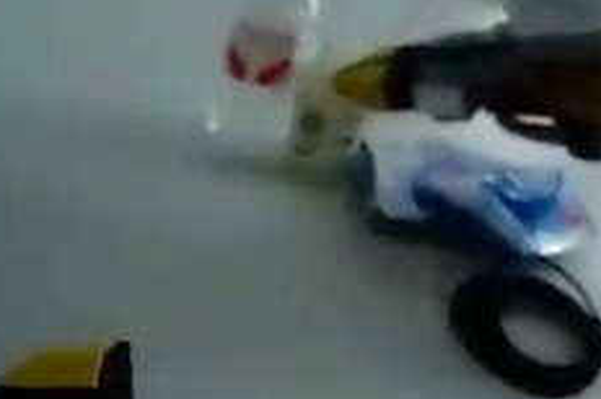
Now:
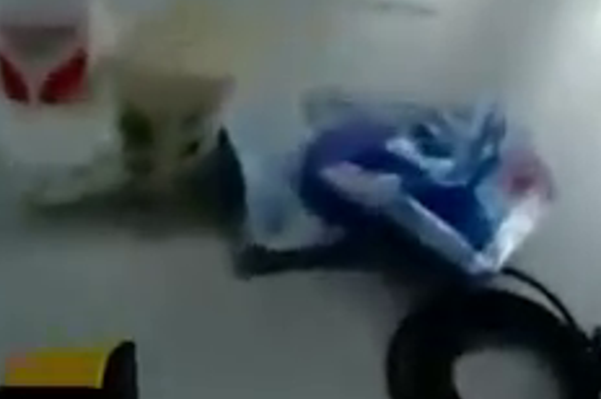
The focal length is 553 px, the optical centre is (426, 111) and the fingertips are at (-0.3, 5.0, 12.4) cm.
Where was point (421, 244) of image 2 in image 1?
[490, 227]
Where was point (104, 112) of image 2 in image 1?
[288, 106]
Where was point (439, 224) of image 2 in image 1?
[507, 215]
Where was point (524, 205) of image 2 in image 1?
[569, 227]
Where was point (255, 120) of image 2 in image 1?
[385, 143]
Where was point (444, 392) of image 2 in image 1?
[492, 329]
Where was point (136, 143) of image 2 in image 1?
[305, 132]
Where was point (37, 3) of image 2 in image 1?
[268, 18]
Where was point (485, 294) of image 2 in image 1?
[527, 278]
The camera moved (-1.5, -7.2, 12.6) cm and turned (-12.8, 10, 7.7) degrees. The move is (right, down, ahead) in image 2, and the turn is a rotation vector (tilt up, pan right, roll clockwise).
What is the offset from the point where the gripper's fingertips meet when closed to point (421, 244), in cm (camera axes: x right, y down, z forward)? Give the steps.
Same point in image 1: (490, 227)
Lens distortion: small
Corrected for the turn = (490, 227) rotated by (12.8, -10, -7.7) degrees = (399, 99)
Disparity in y = 99 - 244 = -145 px
Pixels from centre = 99 - 111 = -12 px
Depth = (focal length * move down - pixels from centre * move ahead) / disparity = (553 * (-7.2) - (-12) * 12.6) / (-145) = (-3981.6 - (-151.2)) / (-145) = -3830.4 / (-145) = 26.4 cm
Right of the camera = (x - centre x) * depth / focal length = (421 - 426) * 26.4 / 553 = -0.2 cm
Down from the camera = (y - centre y) * depth / focal length = (244 - 111) * 26.4 / 553 = 6.3 cm
From the fingertips = (right, down, depth) - fingertips = (-0.2, 6.3, 26.4) - (-0.3, 5.0, 12.4) = (0.1, 1.3, 14.0) cm
Between the fingers? no
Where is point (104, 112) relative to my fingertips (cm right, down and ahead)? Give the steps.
Same point in image 1: (288, 106)
Lens distortion: large, but it has little effect on this depth
Corrected for the turn = (288, 106) rotated by (12.8, -10, -7.7) degrees = (167, 3)
Disparity in y = 3 - 112 = -109 px
Pixels from centre = 3 - 111 = -108 px
Depth = (focal length * move down - pixels from centre * move ahead) / disparity = (553 * (-7.2) - (-108) * 12.6) / (-109) = (-3981.6 - (-1360.8)) / (-109) = -2620.8 / (-109) = 24.0 cm
Right of the camera ~ -15.9 cm
Down from the camera ~ 0.0 cm
From the fingertips = (right, down, depth) - fingertips = (-15.9, 0.0, 24.0) - (-0.3, 5.0, 12.4) = (-15.6, -5.0, 11.6) cm
Between the fingers? no
